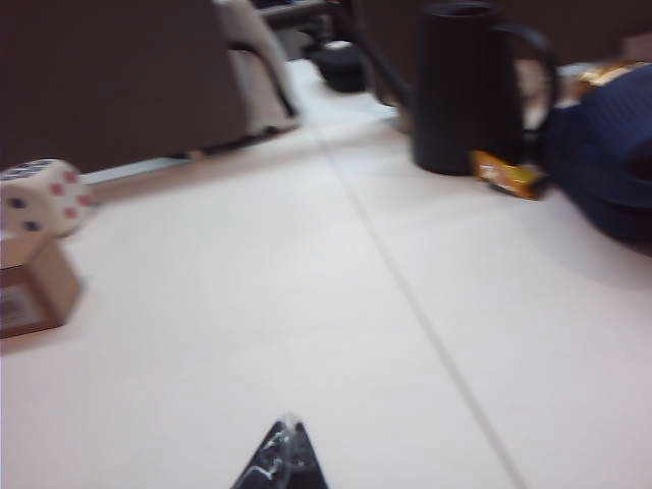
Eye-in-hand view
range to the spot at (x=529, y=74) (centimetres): 68
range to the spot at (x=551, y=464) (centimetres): 24
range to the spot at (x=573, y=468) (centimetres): 24
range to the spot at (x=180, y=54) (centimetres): 66
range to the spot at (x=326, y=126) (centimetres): 80
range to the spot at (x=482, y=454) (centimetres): 25
